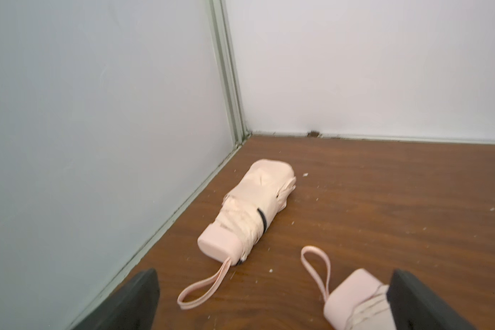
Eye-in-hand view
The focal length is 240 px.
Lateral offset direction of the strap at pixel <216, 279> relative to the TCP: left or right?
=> left
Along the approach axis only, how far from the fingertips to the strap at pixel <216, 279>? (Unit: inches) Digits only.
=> 3.8
